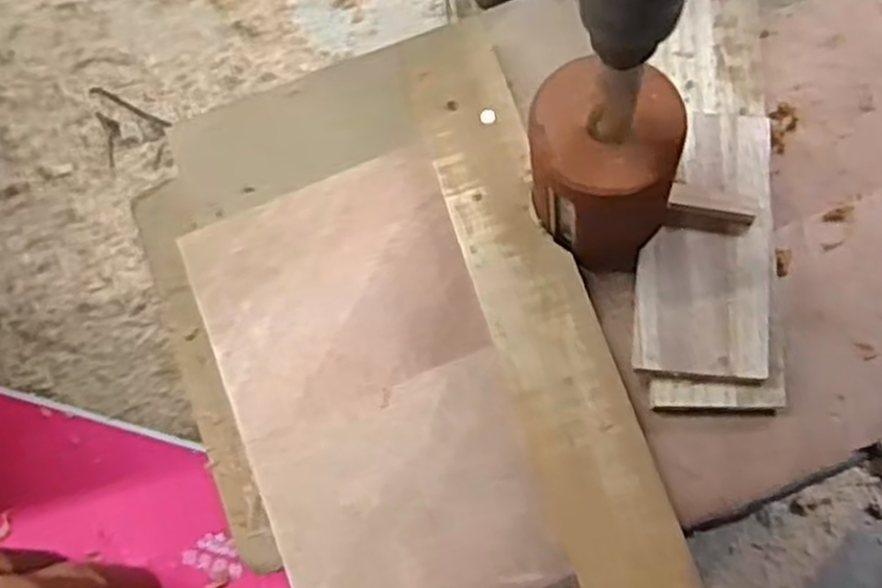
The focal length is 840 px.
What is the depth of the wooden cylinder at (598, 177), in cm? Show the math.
Opposite edges: (592, 56), (592, 271)
Actual size ≈ 11.9 cm
Size in pixels = 271 - 56 = 215 px
Distance = focal length · actual size / size in pixels = 840 · 11.9 / 215 = 46.5 cm
